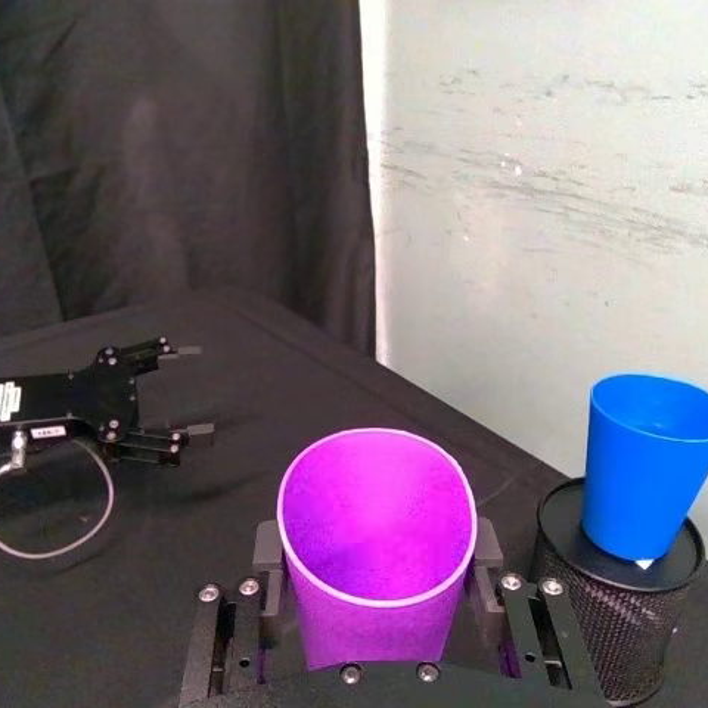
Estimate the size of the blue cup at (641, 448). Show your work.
True span ≈ 9.5 cm
Edge pixels: (592, 540), (678, 380)
Apparent span = sqrt((678 - 592)^2 + (540 - 380)^2) = 182 px
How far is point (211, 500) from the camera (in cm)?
48.1
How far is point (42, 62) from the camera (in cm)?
68.2
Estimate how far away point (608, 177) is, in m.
0.668
